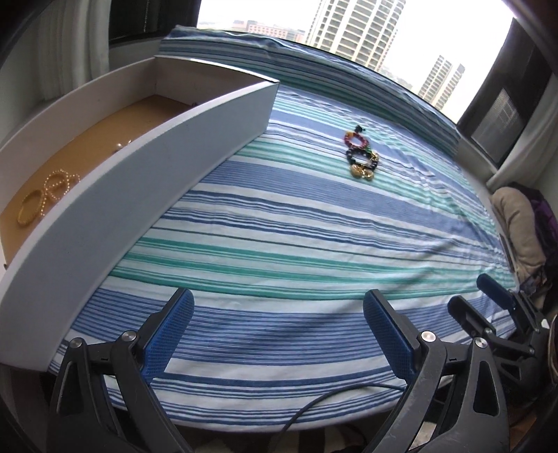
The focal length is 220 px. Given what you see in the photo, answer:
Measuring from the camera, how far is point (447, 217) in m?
0.38

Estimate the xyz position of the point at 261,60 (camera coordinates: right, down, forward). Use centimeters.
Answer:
(-4.7, -49.9, 48.3)

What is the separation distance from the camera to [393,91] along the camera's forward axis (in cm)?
54.1

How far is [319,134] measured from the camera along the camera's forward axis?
39.7 centimetres

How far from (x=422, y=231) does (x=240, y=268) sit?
314 millimetres

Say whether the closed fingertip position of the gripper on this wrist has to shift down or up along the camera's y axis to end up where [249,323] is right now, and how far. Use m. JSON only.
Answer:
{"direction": "down", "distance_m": 0.048}

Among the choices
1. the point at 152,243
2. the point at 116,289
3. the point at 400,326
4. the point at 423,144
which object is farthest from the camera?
the point at 423,144

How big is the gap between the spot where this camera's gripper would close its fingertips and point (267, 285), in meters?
0.08

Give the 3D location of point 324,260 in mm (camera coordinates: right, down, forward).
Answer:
(53, 33, 238)

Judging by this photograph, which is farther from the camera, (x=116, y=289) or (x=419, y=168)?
(x=419, y=168)

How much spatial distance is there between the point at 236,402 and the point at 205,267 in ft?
0.43

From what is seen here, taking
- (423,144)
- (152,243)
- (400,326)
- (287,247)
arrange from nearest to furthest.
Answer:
(400,326) < (152,243) < (287,247) < (423,144)

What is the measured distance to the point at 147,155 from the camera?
0.15 meters

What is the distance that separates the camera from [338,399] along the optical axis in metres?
0.15

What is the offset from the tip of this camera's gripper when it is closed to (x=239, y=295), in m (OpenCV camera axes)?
(-0.035, 0.025, 0.062)

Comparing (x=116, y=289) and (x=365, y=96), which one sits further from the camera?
(x=365, y=96)

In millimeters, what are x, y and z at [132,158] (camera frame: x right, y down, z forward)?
(-112, -56, 133)

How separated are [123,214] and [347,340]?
0.24 meters

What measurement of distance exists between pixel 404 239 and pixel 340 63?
1.904 feet

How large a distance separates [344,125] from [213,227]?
41.8 cm

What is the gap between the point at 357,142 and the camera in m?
0.42

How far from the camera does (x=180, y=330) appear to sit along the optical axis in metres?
0.09

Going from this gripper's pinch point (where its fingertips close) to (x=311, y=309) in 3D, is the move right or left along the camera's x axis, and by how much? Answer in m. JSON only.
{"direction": "right", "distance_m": 0.034}

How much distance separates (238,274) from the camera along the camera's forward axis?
0.671 feet

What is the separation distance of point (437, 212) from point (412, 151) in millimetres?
243

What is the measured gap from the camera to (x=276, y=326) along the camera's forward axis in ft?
0.60

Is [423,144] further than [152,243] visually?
Yes
